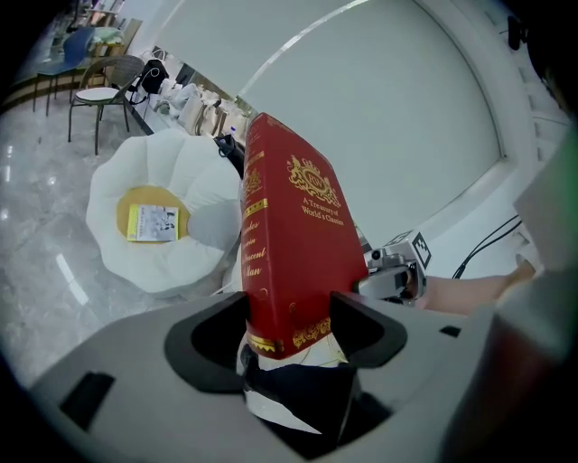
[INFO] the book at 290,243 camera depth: 9.8 cm
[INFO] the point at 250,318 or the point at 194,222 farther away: the point at 194,222
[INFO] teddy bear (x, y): not in this picture
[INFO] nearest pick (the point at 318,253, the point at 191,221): the point at 318,253
